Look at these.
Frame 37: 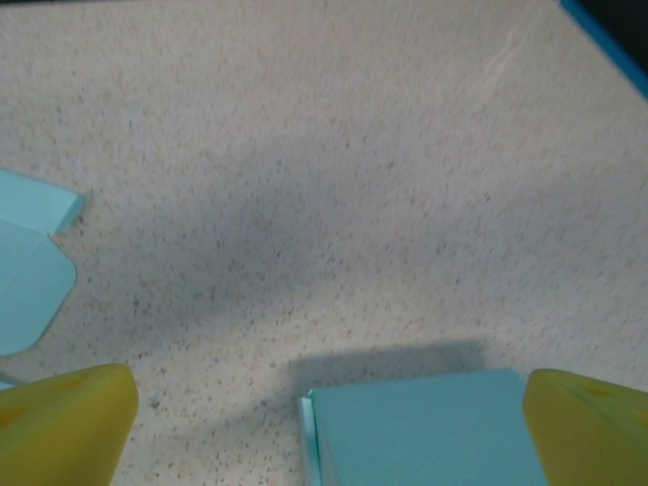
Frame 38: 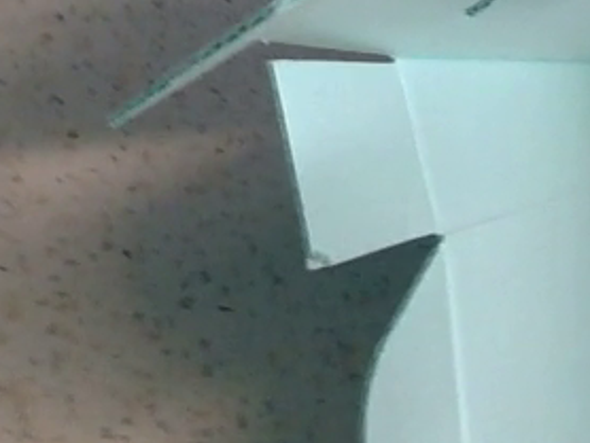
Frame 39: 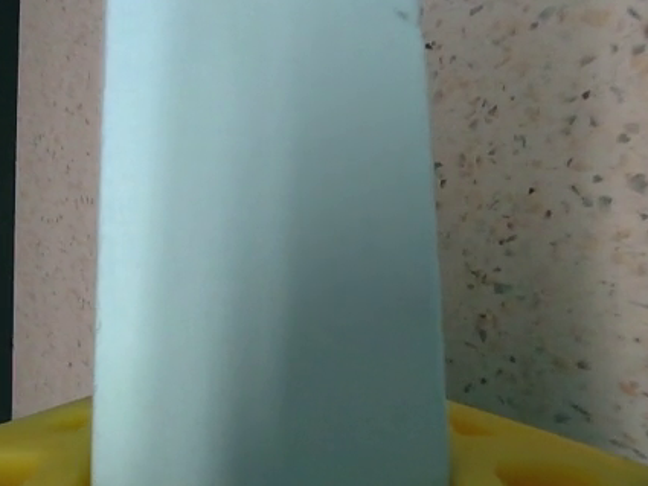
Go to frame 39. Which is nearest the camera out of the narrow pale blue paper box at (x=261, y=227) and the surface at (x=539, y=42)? The narrow pale blue paper box at (x=261, y=227)
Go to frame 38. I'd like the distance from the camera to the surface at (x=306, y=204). 13.8 centimetres
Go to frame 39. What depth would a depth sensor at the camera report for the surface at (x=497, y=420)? 8.5 centimetres
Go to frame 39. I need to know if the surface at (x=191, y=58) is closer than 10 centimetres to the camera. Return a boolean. True
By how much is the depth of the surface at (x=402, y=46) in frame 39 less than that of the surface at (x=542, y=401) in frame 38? 13.9 centimetres
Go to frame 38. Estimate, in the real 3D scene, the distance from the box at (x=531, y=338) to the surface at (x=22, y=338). 12.1 centimetres
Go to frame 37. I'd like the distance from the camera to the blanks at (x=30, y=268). 28.4 centimetres
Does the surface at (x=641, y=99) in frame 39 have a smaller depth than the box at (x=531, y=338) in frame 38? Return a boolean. True
